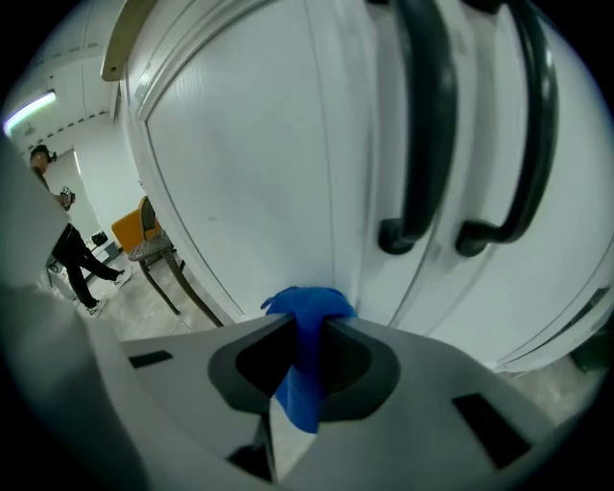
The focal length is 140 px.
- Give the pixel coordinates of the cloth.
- x=308, y=313
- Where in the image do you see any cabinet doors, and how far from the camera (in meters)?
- x=241, y=173, 0.08 m
